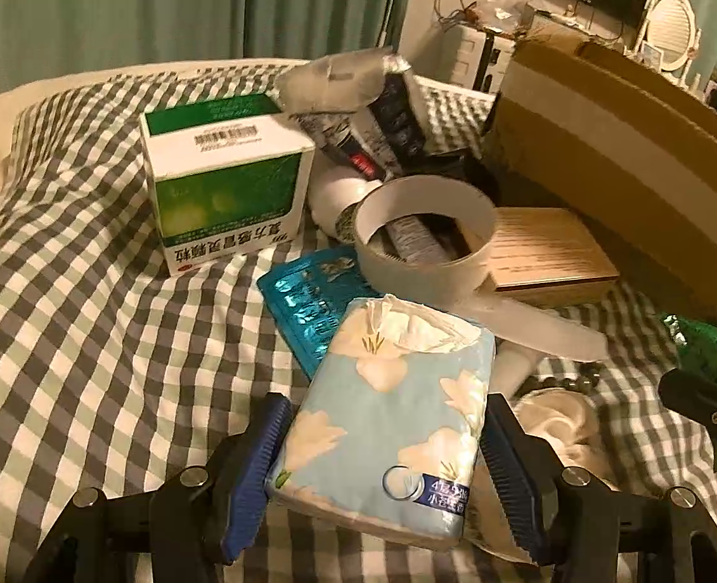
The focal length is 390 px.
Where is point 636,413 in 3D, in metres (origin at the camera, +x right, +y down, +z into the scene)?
(0.170, 0.075, 0.187)

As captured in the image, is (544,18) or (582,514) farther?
(544,18)

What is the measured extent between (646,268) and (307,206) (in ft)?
0.873

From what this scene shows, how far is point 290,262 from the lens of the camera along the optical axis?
0.773 feet

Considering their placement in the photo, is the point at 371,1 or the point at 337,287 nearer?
the point at 337,287

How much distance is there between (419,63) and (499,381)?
6.854 feet

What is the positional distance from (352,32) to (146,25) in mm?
1161

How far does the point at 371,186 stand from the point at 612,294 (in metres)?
0.201

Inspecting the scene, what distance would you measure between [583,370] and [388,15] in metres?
2.111

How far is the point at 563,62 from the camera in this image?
20.5 cm

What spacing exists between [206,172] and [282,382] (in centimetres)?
11.1

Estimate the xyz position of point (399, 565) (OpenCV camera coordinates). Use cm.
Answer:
(1.4, 10.8, 12.6)

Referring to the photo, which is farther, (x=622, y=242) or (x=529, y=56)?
(x=622, y=242)

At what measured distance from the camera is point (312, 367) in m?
0.187

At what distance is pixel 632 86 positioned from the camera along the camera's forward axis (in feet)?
0.600

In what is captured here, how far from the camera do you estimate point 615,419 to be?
18.5 centimetres

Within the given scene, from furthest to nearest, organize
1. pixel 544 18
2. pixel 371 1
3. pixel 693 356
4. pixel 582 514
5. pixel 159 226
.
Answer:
pixel 371 1
pixel 544 18
pixel 159 226
pixel 693 356
pixel 582 514

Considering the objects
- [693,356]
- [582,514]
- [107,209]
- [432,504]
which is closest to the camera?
[582,514]

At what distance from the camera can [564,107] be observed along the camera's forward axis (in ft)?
0.733

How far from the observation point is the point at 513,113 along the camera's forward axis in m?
0.252

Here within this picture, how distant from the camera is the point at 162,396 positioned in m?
0.166

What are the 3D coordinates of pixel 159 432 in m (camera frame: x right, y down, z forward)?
(-0.091, 0.063, 0.153)

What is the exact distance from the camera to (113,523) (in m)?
0.063
